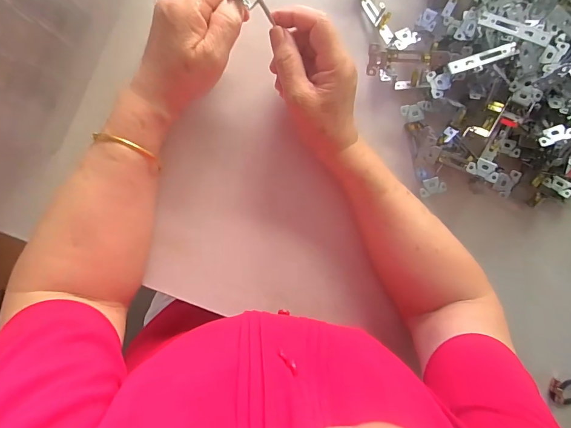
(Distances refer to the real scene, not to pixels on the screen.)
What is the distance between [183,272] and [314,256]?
0.487 feet

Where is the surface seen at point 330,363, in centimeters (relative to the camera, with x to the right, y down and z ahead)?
(3.8, 12.3, 28.8)

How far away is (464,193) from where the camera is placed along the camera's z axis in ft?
1.378

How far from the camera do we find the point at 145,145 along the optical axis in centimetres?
34.2

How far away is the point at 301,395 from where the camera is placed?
0.260 metres

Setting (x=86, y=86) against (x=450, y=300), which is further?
(x=86, y=86)

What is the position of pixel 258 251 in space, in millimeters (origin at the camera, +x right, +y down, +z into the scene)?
(-30, 44, 412)

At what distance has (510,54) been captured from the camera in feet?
1.128

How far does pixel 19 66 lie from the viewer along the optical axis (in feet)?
0.985

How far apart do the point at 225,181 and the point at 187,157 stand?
0.157ft

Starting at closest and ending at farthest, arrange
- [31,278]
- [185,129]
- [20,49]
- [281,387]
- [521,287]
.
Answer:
[281,387] < [20,49] < [31,278] < [185,129] < [521,287]

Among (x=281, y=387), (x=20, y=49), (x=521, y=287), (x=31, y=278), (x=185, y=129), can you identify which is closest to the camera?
(x=281, y=387)

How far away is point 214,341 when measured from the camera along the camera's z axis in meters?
0.312

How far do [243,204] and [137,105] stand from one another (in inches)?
5.72

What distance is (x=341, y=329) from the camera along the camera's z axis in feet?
1.099

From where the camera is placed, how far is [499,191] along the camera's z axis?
368 mm

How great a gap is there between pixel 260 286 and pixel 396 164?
0.218 meters

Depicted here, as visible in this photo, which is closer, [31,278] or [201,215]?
[31,278]

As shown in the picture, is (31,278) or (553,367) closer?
(31,278)

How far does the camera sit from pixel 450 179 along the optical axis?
0.421 m

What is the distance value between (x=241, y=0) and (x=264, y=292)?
0.296 m

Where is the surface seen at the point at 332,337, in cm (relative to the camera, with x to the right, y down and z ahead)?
(4.3, 11.2, 31.8)

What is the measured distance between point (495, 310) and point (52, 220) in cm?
43.6
